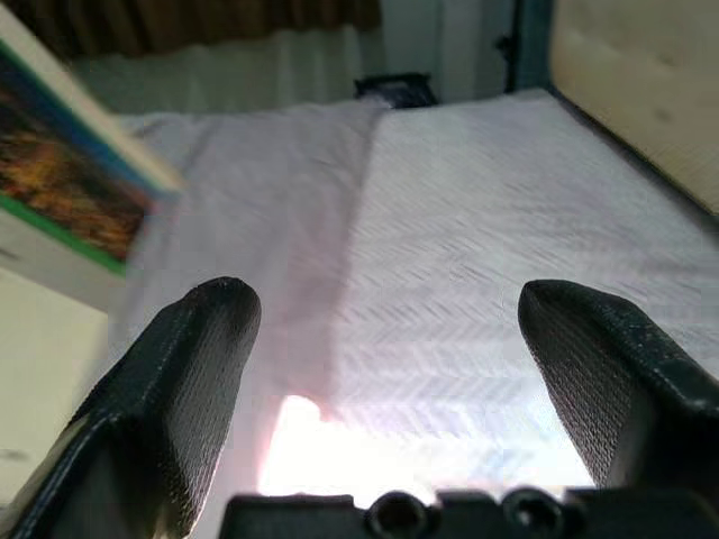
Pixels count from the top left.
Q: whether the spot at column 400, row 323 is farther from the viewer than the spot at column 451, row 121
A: no
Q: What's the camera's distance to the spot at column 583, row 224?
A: The range from the camera to the spot at column 583, row 224 is 25 inches.
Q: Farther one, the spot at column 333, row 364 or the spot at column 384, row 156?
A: Ranking the spot at column 333, row 364 and the spot at column 384, row 156 by depth, the farther comes out as the spot at column 384, row 156.
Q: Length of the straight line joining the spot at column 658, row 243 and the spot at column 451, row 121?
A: A string stretched from the spot at column 658, row 243 to the spot at column 451, row 121 would measure 22 inches.
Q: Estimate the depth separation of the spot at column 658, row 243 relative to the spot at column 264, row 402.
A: The depth of the spot at column 658, row 243 exceeds that of the spot at column 264, row 402 by 7 inches.
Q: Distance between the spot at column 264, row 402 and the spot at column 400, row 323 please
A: Between the spot at column 264, row 402 and the spot at column 400, row 323, the distance is 7 inches.
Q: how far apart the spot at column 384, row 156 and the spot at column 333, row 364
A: The spot at column 333, row 364 lies at a distance from the spot at column 384, row 156 of about 22 inches.
